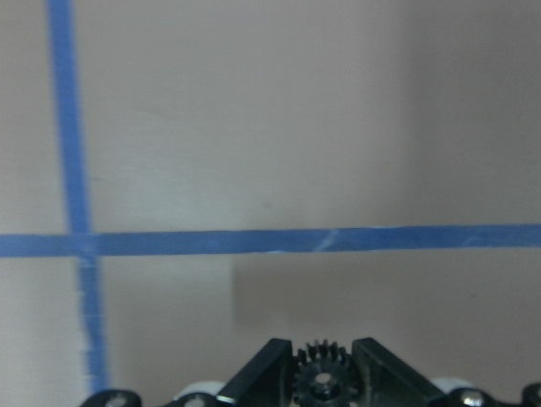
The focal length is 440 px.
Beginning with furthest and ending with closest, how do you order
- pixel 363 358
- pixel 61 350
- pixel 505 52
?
pixel 61 350
pixel 505 52
pixel 363 358

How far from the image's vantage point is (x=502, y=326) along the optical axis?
191mm

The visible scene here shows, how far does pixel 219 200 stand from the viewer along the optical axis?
18.9 centimetres

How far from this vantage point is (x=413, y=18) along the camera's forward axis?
0.178 m

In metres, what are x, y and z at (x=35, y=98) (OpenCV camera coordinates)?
(-0.098, -0.044, 0.187)

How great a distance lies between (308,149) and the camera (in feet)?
0.609

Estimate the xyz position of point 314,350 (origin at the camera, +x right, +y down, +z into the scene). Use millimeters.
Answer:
(14, 46, 139)

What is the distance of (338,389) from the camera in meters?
0.123

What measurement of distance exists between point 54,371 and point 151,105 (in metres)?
0.124

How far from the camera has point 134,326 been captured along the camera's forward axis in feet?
0.644

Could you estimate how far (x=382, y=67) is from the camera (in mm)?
181

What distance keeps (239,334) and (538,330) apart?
131 millimetres

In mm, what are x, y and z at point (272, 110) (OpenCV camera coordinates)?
(1, -39, 184)

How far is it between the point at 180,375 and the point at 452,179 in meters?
0.146

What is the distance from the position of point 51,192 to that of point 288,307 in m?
0.112

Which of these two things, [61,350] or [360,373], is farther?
[61,350]

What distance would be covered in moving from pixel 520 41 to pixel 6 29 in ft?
0.695

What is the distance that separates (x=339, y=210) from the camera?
0.616 feet

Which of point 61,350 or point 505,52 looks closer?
point 505,52

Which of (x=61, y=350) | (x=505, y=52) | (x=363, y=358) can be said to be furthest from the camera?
(x=61, y=350)

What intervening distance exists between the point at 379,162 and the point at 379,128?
0.014 m

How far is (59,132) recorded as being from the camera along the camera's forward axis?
7.41 inches

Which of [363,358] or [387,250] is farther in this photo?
[387,250]
